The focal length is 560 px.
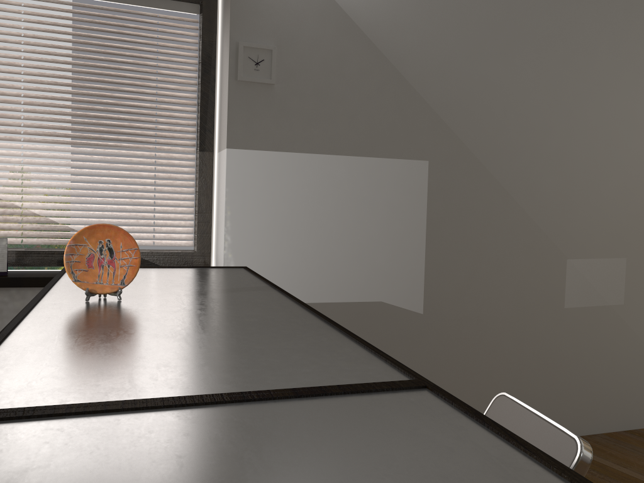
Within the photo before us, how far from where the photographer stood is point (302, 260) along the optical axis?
2843 millimetres

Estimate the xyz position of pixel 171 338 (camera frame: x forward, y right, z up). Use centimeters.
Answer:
(106, -29, -18)

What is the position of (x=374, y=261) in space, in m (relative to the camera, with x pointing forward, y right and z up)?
(2.97, 0.28, -0.11)

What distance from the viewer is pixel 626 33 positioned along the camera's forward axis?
3.39 m

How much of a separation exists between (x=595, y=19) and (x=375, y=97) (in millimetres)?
1513

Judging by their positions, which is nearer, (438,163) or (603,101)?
(438,163)

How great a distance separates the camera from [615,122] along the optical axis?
11.2 feet

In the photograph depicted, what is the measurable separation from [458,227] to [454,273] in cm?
26

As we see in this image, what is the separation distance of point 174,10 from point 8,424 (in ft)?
8.57

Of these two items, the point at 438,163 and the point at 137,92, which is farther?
the point at 438,163

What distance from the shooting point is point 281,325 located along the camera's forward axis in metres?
1.21

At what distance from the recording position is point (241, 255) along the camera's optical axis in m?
2.74

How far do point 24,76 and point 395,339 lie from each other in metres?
12.3

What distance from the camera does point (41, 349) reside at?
95 centimetres

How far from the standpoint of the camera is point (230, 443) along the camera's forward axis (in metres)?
0.61

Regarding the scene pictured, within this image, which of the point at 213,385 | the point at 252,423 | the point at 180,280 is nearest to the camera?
the point at 252,423

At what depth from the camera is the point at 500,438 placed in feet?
2.14

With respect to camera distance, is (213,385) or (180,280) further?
(180,280)

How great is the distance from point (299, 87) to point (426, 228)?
1012 mm

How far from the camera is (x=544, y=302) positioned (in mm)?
3347

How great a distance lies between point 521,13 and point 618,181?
1.20 meters

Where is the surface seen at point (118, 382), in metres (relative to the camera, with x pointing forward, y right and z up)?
(0.79, -0.29, -0.20)

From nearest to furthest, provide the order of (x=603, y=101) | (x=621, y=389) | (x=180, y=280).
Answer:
(x=180, y=280) < (x=603, y=101) < (x=621, y=389)
